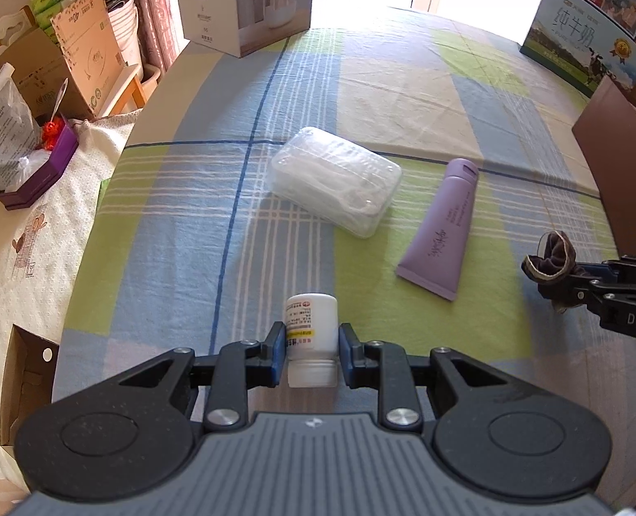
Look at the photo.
What is the distance between the camera and the surface at column 555, row 370 (centimeters)? No need to be exact. Use a full sentence.
Answer: Judging by eye, the surface at column 555, row 370 is 17 centimeters from the camera.
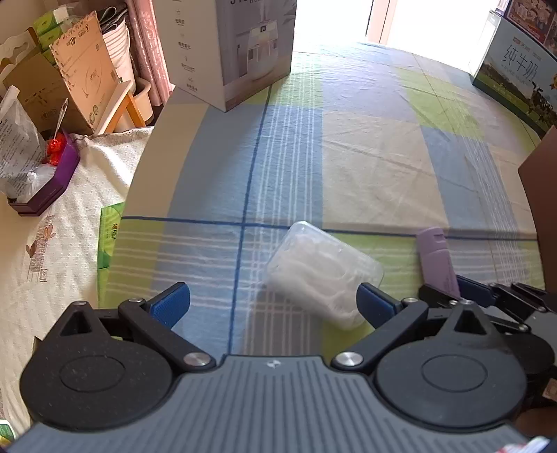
What is the distance between the camera and the surface at column 347, row 186 (centimeters)? No need to be exact. Use a full sentence.
Answer: Judging by eye, the surface at column 347, row 186 is 26 centimeters from the camera.
